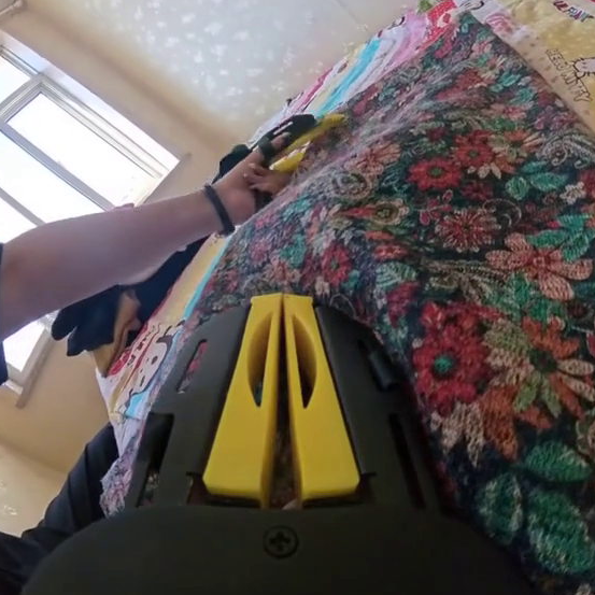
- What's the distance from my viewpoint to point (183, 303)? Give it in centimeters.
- 56.7 centimeters
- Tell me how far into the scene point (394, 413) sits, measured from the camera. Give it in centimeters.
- 7.3 centimeters
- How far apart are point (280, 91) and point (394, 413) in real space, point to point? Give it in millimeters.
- 2007 millimeters
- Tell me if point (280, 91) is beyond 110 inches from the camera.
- Nope
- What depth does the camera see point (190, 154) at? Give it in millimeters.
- 2062 millimeters
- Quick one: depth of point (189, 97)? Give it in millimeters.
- 1832 millimeters
